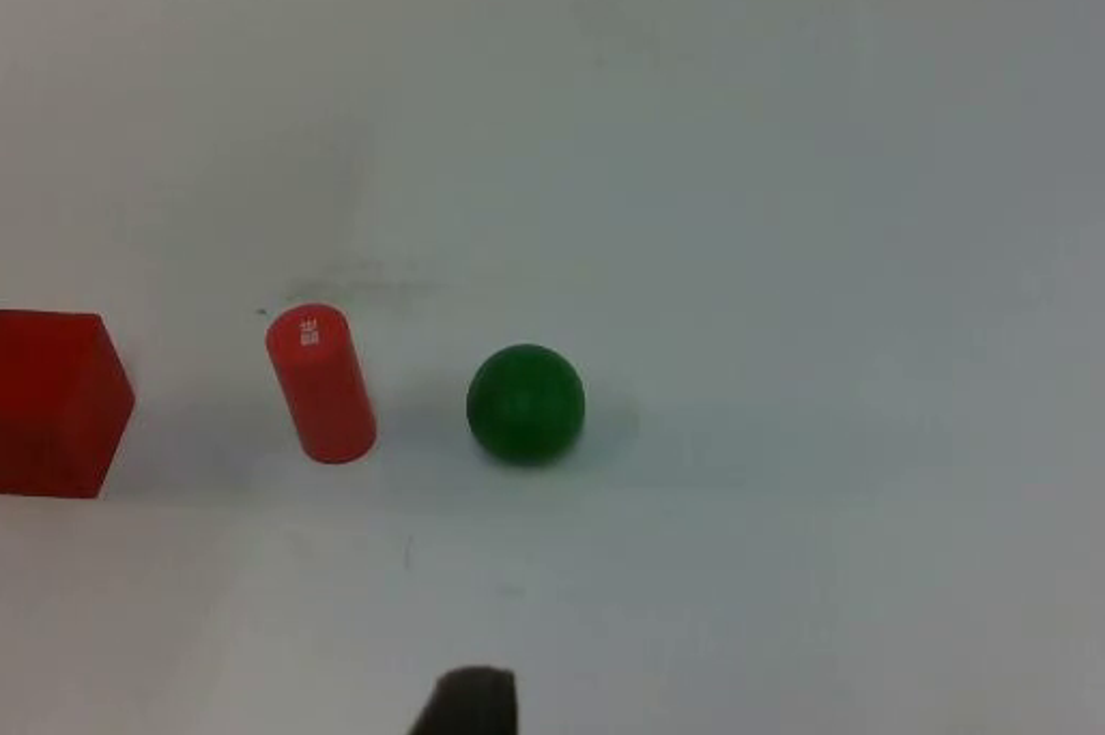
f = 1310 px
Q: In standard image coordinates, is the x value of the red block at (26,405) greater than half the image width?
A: no
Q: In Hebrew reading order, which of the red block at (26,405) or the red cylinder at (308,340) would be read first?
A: the red cylinder
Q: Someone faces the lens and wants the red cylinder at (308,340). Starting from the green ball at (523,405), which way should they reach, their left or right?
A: right
